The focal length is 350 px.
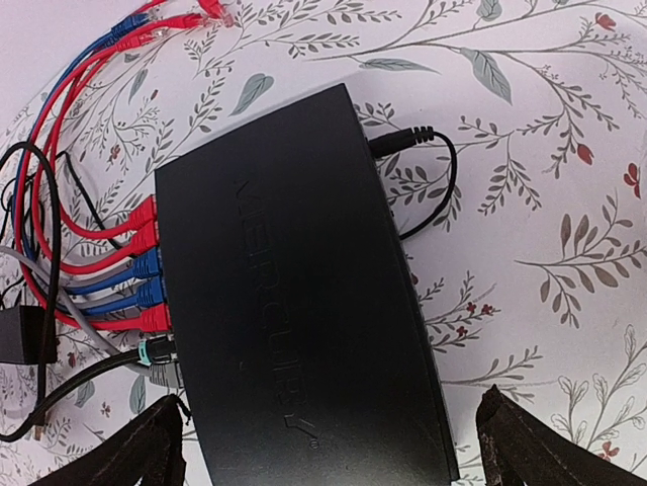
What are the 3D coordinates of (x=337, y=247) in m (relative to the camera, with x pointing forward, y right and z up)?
(0.120, 0.004, -0.002)

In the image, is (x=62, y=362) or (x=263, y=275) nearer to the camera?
(x=263, y=275)

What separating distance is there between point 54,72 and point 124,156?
24.8cm

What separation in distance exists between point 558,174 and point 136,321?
0.218 meters

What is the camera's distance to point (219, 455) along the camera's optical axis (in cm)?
11.9

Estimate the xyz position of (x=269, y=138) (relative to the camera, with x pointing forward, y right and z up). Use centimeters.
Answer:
(13.6, -2.3, 4.2)

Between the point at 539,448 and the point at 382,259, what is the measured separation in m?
0.076

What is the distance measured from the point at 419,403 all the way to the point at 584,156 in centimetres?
12.9

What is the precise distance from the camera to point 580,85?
0.129 metres

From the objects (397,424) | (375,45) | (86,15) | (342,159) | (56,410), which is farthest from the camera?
(86,15)

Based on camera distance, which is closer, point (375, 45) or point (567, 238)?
point (567, 238)

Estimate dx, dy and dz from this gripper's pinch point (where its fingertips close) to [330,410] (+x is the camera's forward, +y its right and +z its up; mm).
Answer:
(17, 0, -7)

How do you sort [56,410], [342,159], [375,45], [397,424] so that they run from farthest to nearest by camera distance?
[56,410], [375,45], [342,159], [397,424]

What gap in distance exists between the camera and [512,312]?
0.123 metres

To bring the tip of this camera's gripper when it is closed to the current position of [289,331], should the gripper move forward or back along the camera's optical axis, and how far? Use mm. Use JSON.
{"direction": "forward", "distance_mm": 26}

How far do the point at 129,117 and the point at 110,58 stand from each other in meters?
0.107

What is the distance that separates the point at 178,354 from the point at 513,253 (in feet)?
0.481

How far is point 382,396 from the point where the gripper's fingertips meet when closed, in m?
0.022

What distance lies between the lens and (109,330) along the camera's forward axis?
17.7 centimetres

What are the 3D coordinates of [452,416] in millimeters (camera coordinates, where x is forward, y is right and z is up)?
(121, 52, -71)

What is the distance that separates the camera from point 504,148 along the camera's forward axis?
13.6cm

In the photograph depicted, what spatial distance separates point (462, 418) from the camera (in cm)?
12.0

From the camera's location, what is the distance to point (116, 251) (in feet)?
0.579

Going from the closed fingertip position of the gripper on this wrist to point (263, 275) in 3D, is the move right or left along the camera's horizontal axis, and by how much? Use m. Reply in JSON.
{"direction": "left", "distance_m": 0.024}

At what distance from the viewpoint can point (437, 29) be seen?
157mm

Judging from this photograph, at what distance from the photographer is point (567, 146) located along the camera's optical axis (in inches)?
5.00

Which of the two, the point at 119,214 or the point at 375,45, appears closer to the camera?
the point at 375,45
